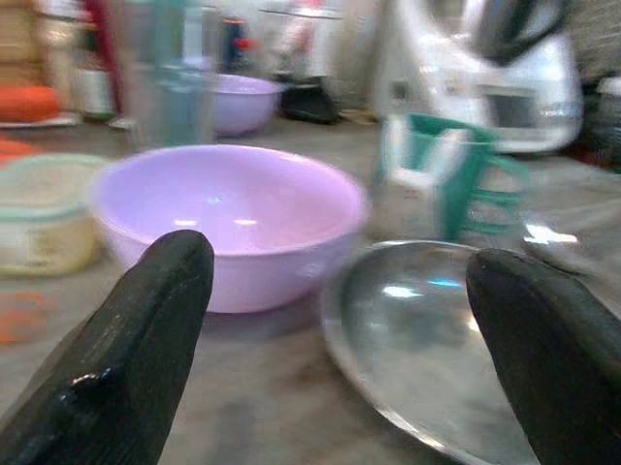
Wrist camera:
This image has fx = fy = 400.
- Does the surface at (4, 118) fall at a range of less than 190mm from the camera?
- No
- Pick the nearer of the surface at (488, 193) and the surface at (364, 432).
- The surface at (364, 432)
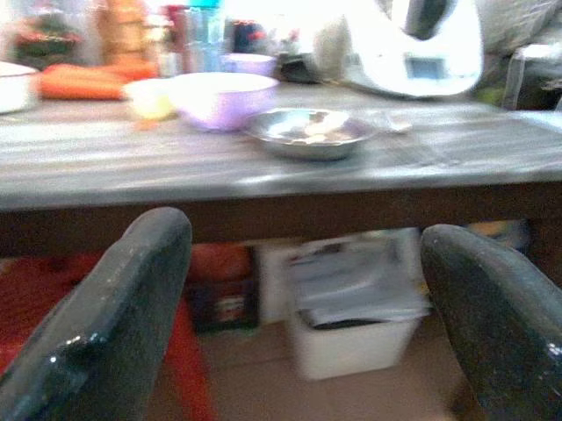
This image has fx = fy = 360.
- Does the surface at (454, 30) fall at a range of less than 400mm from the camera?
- No
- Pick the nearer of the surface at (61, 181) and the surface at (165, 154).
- The surface at (61, 181)
